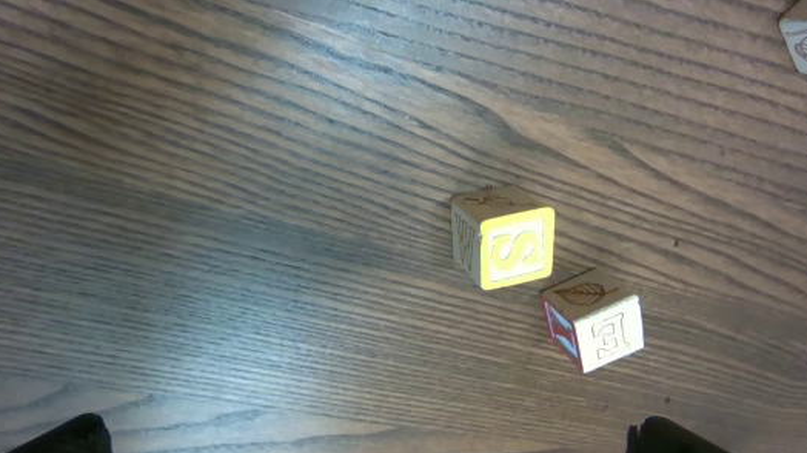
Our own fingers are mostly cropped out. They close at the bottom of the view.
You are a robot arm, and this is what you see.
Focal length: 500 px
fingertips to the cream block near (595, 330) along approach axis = 110 mm
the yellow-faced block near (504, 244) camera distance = 187 mm
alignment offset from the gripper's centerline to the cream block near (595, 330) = Right: 100 mm, down: 47 mm
